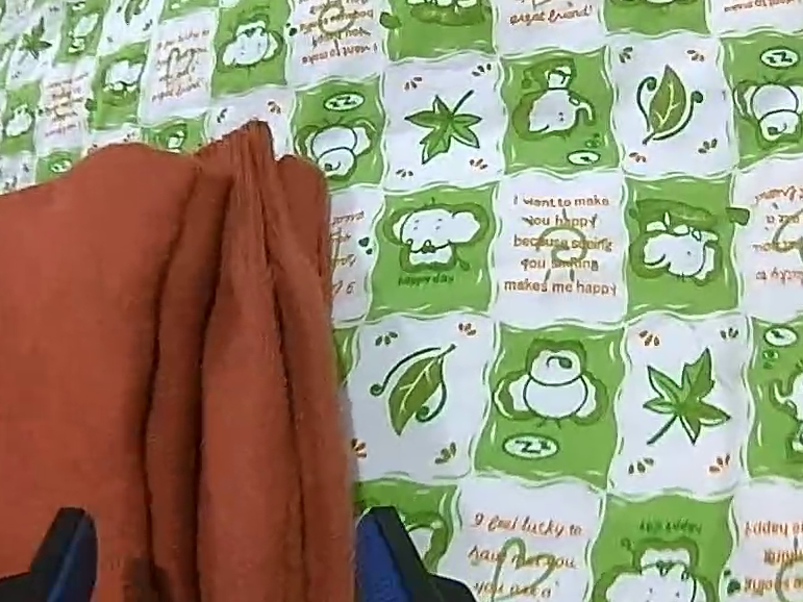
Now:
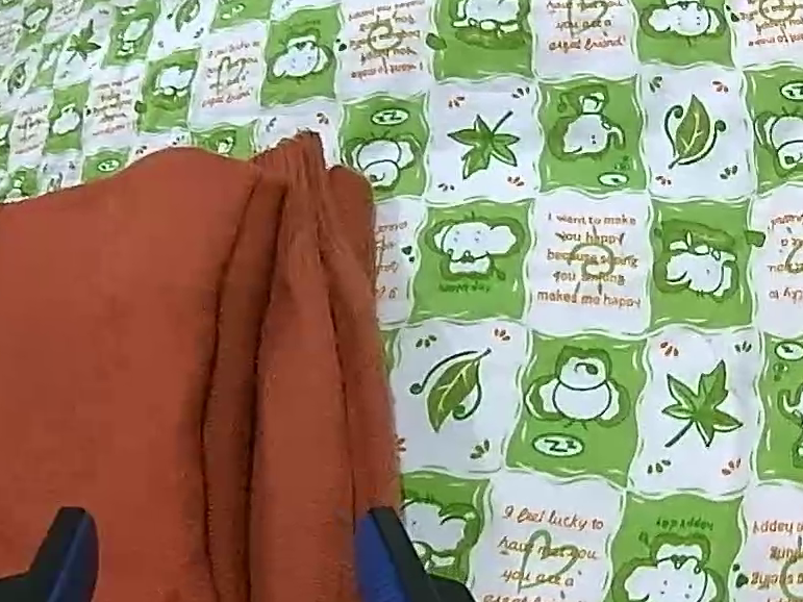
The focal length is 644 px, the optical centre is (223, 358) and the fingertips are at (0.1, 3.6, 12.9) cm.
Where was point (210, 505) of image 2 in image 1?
[155, 519]
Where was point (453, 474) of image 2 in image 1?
[417, 480]
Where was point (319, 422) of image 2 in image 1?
[265, 429]
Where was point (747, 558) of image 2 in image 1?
[739, 563]
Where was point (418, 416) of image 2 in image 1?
[378, 419]
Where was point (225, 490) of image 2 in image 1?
[169, 502]
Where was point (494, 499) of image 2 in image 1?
[462, 506]
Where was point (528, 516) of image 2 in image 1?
[500, 523]
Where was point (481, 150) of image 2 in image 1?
[441, 132]
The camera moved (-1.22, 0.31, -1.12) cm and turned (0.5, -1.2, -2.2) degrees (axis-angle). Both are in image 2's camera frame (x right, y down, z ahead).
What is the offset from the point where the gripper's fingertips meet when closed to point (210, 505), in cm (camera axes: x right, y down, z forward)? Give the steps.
Same point in image 1: (155, 519)
Lens distortion: small
With the camera's turn undone = (155, 519) rotated by (-0.5, 1.2, 2.2) degrees = (162, 522)
Parallax in x = 162 - 210 = -48 px
Pixels from centre = 162 - 223 = -61 px
Depth = (focal length * move right - pixels from centre * move ahead) / parallax = (644 * (-1.22) - (-61) * (-1.12)) / (-48) = (-785.68 - 68.32) / (-48) = -854 / (-48) = 17.8 cm
Right of the camera = (x - centre x) * depth / focal length = (210 - 223) * 17.8 / 644 = -0.4 cm
Down from the camera = (y - centre y) * depth / focal length = (505 - 358) * 17.8 / 644 = 4.1 cm
From the fingertips = (right, down, depth) - fingertips = (-0.4, 4.1, 17.8) - (0.1, 3.6, 12.9) = (-0.5, 0.5, 4.9) cm
Between the fingers? no
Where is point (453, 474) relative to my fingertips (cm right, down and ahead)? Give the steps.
Same point in image 1: (417, 480)
Lens distortion: too large to triangulate
Depth: about 18.3 cm
Right of the camera: about 6.9 cm
Down from the camera: about 3.5 cm
From the fingertips = (right, down, depth) - fingertips = (6.9, 3.5, 18.3) - (0.1, 3.6, 12.9) = (6.8, -0.1, 5.4) cm
Between the fingers? no
